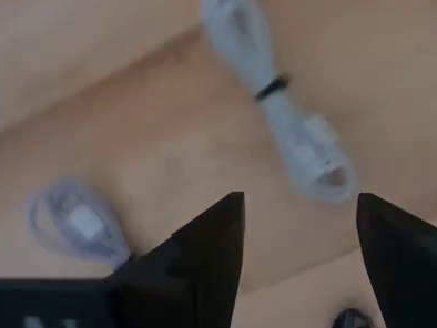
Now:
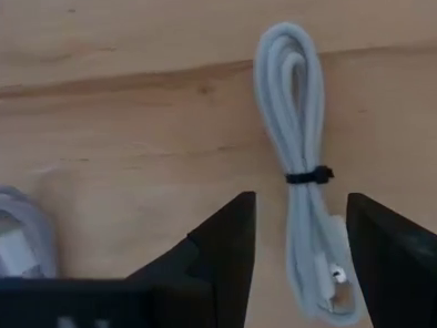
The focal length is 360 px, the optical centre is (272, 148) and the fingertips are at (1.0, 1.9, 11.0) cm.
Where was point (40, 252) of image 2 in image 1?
[105, 217]
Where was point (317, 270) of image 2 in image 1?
[303, 160]
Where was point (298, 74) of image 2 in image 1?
[240, 17]
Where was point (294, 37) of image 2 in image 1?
out of view
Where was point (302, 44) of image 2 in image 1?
out of view
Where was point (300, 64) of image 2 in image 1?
[237, 9]
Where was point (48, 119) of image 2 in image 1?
[77, 120]
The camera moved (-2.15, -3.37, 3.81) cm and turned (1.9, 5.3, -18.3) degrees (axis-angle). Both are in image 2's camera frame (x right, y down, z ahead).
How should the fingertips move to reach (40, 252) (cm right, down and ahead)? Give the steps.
Same point in image 1: (105, 217)
Lens distortion: small
Without the rotation = (105, 217) rotated by (-1.9, -5.3, 18.3) degrees = (46, 168)
Disparity in y = 168 − 252 = -84 px
Pixels from centre = 168 − 148 = 20 px
Depth = (focal length × move down − pixels from centre × move ahead) ÷ disparity = (360 × (-3.37) − 20 × 3.81) ÷ (-84) = (-1213.2 − 76.2) ÷ (-84) = -1289.4 ÷ (-84) = 15.4 cm
Right of the camera ≈ -10.1 cm
Down from the camera ≈ 4.5 cm
From the fingertips = (right, down, depth) − fingertips = (-10.1, 4.5, 15.4) − (1.0, 1.9, 11.0) = (-11.1, 2.6, 4.4) cm
Would closing now pinch that exact spot? no
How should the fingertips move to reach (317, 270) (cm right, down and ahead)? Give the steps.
Same point in image 1: (303, 160)
Lens distortion: small
Without the rotation = (303, 160) rotated by (-1.9, -5.3, 18.3) degrees = (263, 176)
Disparity in y = 176 − 270 = -94 px
Pixels from centre = 176 − 148 = 28 px
Depth = (focal length × move down − pixels from centre × move ahead) ÷ disparity = (360 × (-3.37) − 28 × 3.81) ÷ (-94) = (-1213.2 − 106.68) ÷ (-94) = -1319.88 ÷ (-94) = 14.0 cm
Right of the camera = (x − centre x) × depth ÷ focal length = (317 − 272) × 14.0 ÷ 360 = 1.8 cm
Down from the camera = (y − centre y) × depth ÷ focal length = (270 − 148) × 14.0 ÷ 360 = 4.7 cm
From the fingertips = (right, down, depth) − fingertips = (1.8, 4.7, 14.0) − (1.0, 1.9, 11.0) = (0.8, 2.8, 3.0) cm
Would closing now pinch that exact spot? no
